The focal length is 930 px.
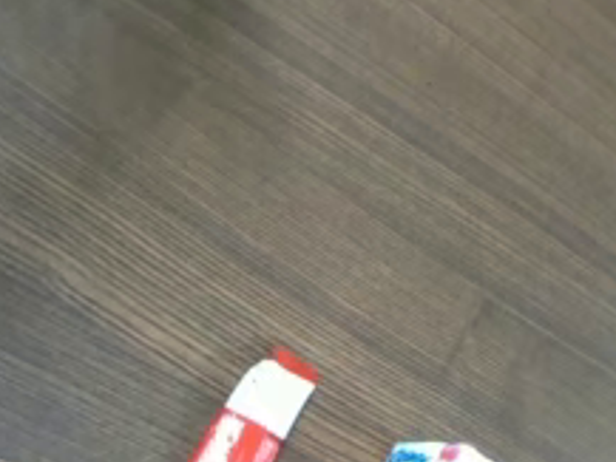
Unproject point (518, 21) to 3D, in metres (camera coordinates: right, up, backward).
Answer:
(0.110, 0.110, -0.468)

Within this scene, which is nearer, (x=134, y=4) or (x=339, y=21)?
(x=134, y=4)

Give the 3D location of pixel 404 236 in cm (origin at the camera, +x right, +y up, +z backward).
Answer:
(4.4, -0.2, -41.4)

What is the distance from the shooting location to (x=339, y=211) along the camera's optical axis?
0.405 meters

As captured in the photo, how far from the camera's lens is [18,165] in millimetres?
359

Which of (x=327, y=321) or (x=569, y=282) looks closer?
(x=327, y=321)

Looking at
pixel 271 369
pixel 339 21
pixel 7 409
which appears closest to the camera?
pixel 7 409

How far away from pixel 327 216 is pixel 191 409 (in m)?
0.097

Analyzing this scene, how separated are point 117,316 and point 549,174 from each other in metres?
0.220

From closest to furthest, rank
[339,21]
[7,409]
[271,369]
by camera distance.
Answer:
[7,409]
[271,369]
[339,21]

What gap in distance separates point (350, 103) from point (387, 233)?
0.062m

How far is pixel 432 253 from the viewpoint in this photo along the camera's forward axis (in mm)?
419

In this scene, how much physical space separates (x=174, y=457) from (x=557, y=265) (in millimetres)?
202

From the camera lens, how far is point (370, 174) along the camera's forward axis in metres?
0.415

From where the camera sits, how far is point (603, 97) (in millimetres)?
480

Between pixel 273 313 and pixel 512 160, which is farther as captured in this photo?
pixel 512 160

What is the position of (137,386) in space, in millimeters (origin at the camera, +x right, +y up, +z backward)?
(-61, -57, -359)

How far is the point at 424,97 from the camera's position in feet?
1.424

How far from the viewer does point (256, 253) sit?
0.386 meters

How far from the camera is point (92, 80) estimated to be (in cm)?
37.6

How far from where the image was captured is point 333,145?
41.1 centimetres

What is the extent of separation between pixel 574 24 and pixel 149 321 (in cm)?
27.7

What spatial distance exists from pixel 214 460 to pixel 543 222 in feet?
0.638
